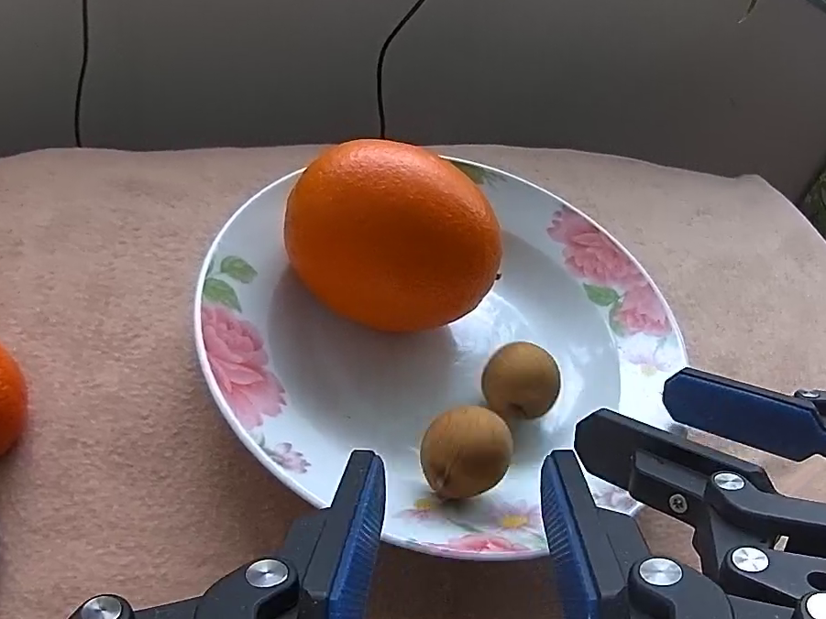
(1) Which of the large rough-skinned orange at <390, 231> or the brown fruit at <466, 450> would be the wrong answer to 'which is bigger in real life?'
Solution: the brown fruit
(2) Which would take more wrapping paper to cover completely, the large rough-skinned orange at <390, 231> or the brown fruit at <466, 450>?
Solution: the large rough-skinned orange
(3) If the image is covered over from the top downward, is the brown fruit at <466, 450> hidden before the large rough-skinned orange at <390, 231>?
Solution: no
